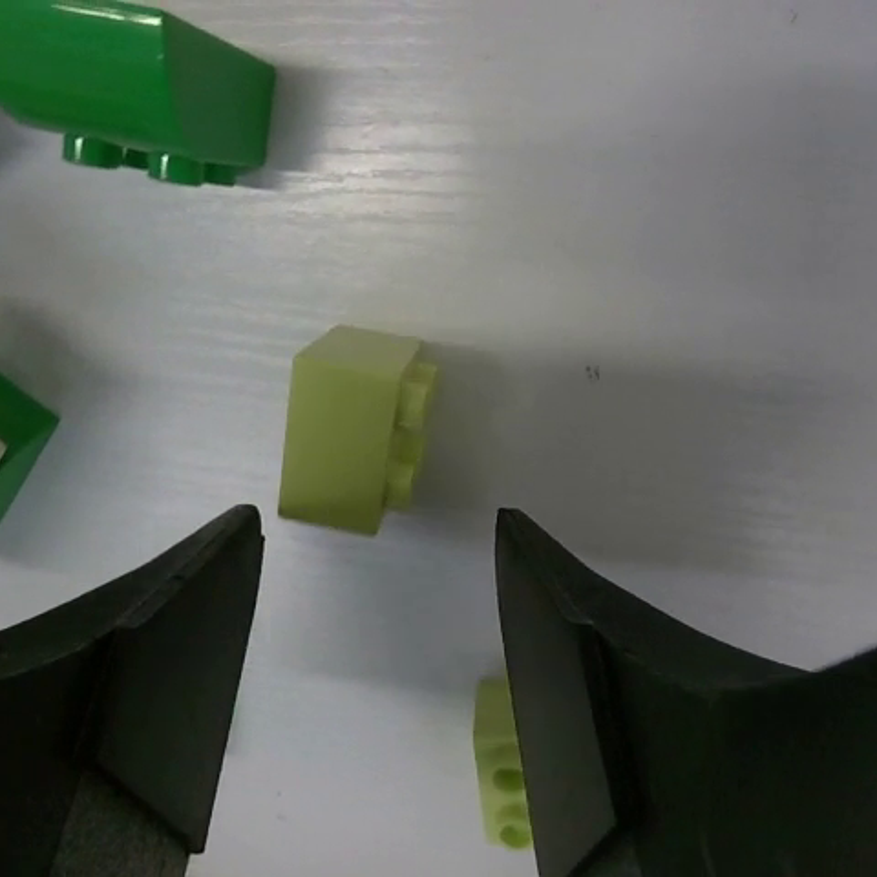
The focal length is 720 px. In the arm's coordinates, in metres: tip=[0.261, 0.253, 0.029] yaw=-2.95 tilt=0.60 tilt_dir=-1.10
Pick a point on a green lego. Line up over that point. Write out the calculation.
Green lego: pixel (145, 92)
Spot straight below the gripper: (391, 497)
Offset right in the picture ≈ -0.025 m
Offset up in the picture ≈ 0.079 m
Picture right, in the arm's axes = (cos(yaw), sin(yaw)) = (cos(-2.95), sin(-2.95)) = (-0.982, -0.190)
Picture up, in the arm's axes = (-sin(yaw), cos(yaw)) = (0.190, -0.982)
Move = offset right × picture right + offset up × picture up = -0.025 × (-0.982, -0.190) + 0.079 × (0.190, -0.982) = (0.040, -0.073) m
Goal = tip + move = (0.261, 0.253) + (0.040, -0.073) = (0.301, 0.180) m
Distance to move = √(0.040² + (-0.073)²) = 0.083 m
Lined up already (within 0.02 m)? 0.083 ≥ 0.02, so no
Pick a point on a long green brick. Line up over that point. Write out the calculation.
Long green brick: pixel (19, 421)
Spot straight below the gripper: (391, 497)
Offset right in the picture ≈ -0.084 m
Offset up in the picture ≈ 0.016 m
Picture right, in the arm's axes = (cos(yaw), sin(yaw)) = (cos(-2.95), sin(-2.95)) = (-0.982, -0.190)
Picture up, in the arm's axes = (-sin(yaw), cos(yaw)) = (0.190, -0.982)
Move = offset right × picture right + offset up × picture up = -0.084 × (-0.982, -0.190) + 0.016 × (0.190, -0.982) = (0.086, 0.000) m
Goal = tip + move = (0.261, 0.253) + (0.086, 0.000) = (0.347, 0.253) m
Distance to move = √(0.086² + 0.000²) = 0.086 m
Lined up already (within 0.02 m)? 0.086 ≥ 0.02, so no
